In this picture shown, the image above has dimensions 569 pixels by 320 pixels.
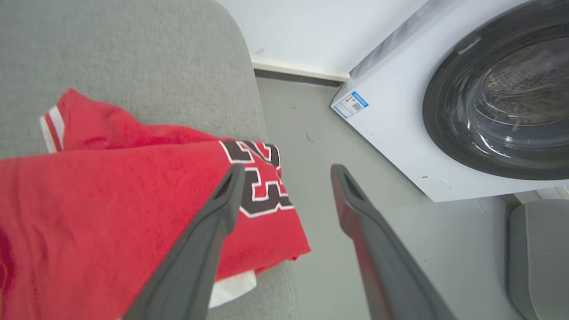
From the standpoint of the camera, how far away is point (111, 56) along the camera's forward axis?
196mm

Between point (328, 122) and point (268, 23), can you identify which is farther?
point (328, 122)

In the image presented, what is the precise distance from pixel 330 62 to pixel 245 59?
1.701 ft

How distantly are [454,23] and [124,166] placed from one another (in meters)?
0.640

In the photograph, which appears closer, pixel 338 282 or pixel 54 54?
pixel 54 54

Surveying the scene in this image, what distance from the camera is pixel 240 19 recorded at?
0.503m

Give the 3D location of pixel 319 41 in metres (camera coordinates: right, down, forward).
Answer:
(0.105, -0.332, 0.619)

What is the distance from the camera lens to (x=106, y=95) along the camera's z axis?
7.23 inches

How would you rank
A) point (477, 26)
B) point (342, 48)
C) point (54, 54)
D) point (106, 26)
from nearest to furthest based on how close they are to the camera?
point (54, 54) < point (106, 26) < point (477, 26) < point (342, 48)

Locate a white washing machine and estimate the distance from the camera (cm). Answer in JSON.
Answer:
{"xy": [400, 111], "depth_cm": 67.2}

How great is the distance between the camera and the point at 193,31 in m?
0.256

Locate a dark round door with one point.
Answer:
[502,88]

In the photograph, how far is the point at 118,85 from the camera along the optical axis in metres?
0.191

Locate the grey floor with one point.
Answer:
(320, 146)

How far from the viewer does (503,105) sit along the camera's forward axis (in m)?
0.514

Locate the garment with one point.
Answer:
(111,209)

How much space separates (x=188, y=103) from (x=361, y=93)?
60.6cm

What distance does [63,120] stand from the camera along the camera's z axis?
13.9 centimetres

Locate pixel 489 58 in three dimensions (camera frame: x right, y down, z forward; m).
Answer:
(0.453, -0.216, 0.457)

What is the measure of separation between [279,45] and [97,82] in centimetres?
51.0

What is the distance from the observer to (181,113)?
0.698 ft
